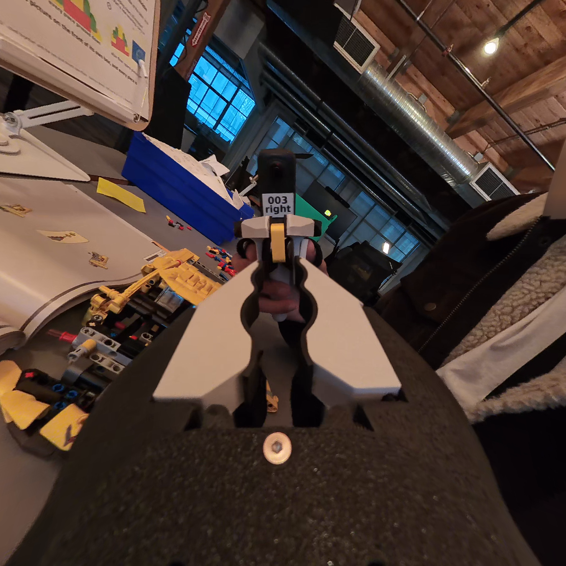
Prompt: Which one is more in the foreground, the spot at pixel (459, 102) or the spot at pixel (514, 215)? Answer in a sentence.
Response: The spot at pixel (459, 102) and the spot at pixel (514, 215) differ in depth, and the closer of them is the spot at pixel (514, 215).

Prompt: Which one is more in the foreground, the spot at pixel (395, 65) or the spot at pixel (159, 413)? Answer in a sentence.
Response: The spot at pixel (395, 65) and the spot at pixel (159, 413) differ in depth, and the closer of them is the spot at pixel (159, 413).

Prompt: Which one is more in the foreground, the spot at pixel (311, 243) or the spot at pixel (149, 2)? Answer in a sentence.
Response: The spot at pixel (311, 243) and the spot at pixel (149, 2) differ in depth, and the closer of them is the spot at pixel (311, 243).

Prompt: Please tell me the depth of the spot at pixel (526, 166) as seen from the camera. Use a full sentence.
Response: The camera's distance to the spot at pixel (526, 166) comes out to 3454 mm.

